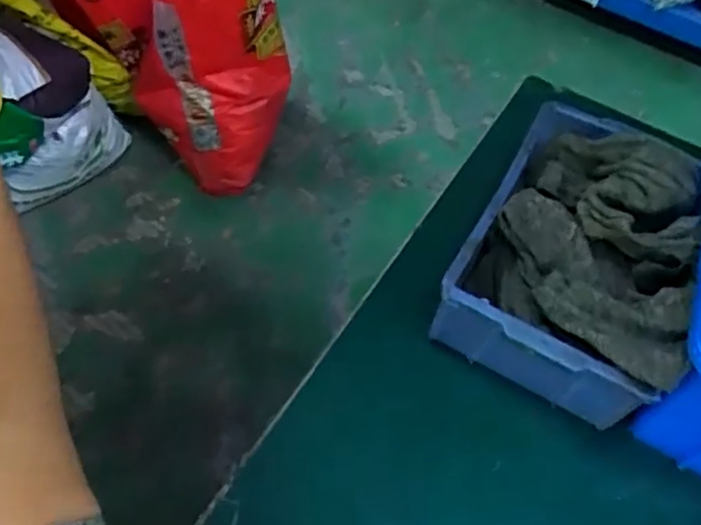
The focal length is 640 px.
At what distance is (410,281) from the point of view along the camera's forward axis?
33.3 cm

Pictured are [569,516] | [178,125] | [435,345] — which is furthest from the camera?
[178,125]

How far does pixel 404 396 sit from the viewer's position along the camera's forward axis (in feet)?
1.00

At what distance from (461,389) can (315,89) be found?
124.1 centimetres

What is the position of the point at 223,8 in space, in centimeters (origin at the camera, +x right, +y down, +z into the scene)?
(-20.5, -41.0, 99.9)

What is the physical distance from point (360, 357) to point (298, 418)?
0.04 m

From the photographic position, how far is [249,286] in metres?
1.18

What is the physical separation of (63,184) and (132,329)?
311 mm

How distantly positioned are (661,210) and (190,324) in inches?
36.94

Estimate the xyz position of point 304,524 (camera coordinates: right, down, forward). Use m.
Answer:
(-0.019, 0.109, 0.271)

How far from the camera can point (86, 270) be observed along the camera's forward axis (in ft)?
3.83

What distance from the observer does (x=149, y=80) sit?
117.3 centimetres

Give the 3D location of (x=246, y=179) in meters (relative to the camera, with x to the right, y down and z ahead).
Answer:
(-0.210, -0.169, 1.273)

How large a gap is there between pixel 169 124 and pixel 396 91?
54.2 cm

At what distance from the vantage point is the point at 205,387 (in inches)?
40.58

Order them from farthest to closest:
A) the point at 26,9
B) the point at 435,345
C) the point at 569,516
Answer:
the point at 26,9, the point at 435,345, the point at 569,516

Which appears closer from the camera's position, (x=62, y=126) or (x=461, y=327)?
(x=461, y=327)

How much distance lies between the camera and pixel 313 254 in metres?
1.22

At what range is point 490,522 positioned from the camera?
27.9cm

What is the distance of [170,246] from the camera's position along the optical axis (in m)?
1.22

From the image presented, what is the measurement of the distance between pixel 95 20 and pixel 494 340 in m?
1.05

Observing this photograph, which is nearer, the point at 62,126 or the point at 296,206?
the point at 62,126
